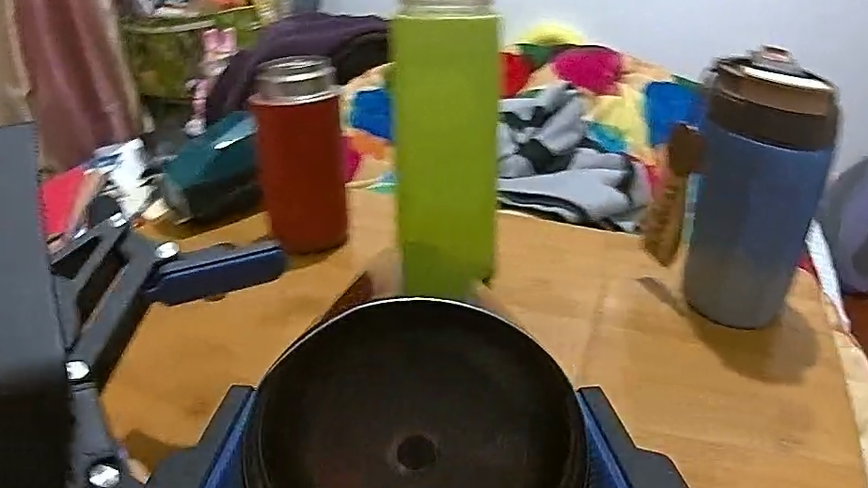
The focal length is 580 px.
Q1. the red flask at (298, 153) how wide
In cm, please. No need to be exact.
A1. 6cm

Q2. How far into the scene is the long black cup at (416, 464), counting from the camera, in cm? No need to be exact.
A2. 11cm

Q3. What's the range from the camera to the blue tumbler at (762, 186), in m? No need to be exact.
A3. 0.26m

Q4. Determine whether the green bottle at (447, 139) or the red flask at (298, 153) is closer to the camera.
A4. the green bottle

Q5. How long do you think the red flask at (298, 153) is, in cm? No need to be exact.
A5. 13cm

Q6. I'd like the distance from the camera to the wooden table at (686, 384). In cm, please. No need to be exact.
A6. 27cm

